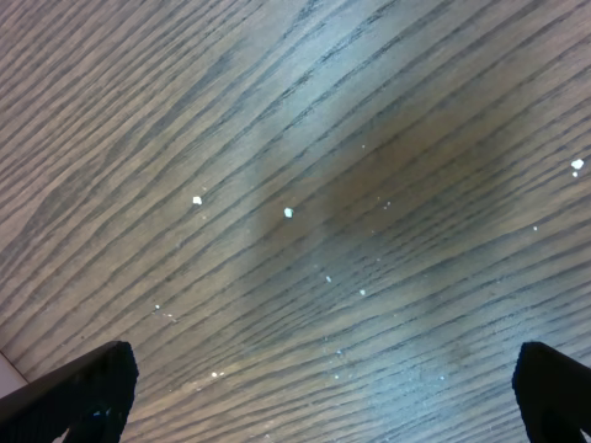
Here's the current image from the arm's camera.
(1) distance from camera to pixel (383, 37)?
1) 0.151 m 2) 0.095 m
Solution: 1) 0.151 m
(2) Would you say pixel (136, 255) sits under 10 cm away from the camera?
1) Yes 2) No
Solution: 2) No
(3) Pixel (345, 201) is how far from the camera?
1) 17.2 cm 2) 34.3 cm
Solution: 1) 17.2 cm
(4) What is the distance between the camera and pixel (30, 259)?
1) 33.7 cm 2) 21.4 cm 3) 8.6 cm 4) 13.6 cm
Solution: 2) 21.4 cm
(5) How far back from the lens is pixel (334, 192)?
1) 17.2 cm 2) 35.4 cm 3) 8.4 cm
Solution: 1) 17.2 cm
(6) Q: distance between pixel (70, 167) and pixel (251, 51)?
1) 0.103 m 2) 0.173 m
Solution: 1) 0.103 m
